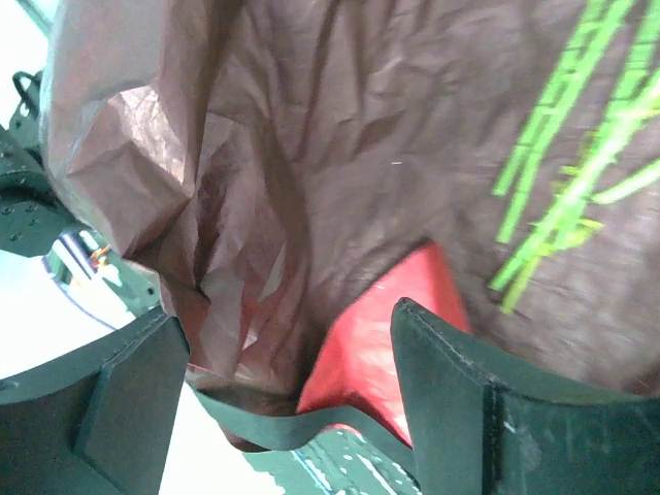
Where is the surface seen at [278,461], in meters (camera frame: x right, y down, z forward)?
(-0.040, 0.165, 0.338)

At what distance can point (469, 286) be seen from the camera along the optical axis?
275 millimetres

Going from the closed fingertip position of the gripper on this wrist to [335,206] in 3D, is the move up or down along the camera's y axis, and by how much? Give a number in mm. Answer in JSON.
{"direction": "up", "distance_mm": 46}

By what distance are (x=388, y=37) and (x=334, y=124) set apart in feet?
0.189

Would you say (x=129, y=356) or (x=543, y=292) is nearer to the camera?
(x=129, y=356)

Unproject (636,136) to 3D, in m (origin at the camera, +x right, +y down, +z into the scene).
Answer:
(0.155, -0.056, 0.237)

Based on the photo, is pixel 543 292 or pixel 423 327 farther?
pixel 543 292

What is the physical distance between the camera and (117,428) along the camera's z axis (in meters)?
0.085

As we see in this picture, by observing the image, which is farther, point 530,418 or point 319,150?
point 319,150

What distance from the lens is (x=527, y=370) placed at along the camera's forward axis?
8.7cm

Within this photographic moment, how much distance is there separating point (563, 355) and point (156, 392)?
0.240 m

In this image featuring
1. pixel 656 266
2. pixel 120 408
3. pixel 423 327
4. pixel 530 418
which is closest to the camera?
pixel 530 418

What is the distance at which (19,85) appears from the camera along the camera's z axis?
32.2 cm

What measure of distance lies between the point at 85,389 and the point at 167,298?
0.061 meters

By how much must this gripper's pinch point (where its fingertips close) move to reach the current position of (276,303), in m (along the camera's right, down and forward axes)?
(-0.021, 0.016, 0.137)

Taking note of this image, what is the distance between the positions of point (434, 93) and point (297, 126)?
0.274 ft

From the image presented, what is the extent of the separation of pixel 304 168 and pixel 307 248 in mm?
52

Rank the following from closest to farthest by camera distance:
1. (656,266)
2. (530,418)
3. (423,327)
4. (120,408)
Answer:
1. (530,418)
2. (120,408)
3. (423,327)
4. (656,266)

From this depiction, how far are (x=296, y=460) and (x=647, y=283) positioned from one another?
0.255 m

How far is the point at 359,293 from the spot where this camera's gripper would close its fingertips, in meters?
0.153

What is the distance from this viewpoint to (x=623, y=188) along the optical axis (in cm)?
24.3

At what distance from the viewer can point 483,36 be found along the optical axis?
0.249 m

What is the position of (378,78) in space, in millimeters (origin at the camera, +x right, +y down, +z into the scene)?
(29, -100, 269)

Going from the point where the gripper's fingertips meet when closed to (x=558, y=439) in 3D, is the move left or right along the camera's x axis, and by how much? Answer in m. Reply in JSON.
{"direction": "right", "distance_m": 0.042}

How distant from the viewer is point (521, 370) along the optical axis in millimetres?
87

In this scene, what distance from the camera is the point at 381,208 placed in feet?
0.927

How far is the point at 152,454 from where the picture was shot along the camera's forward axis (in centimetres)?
10.6
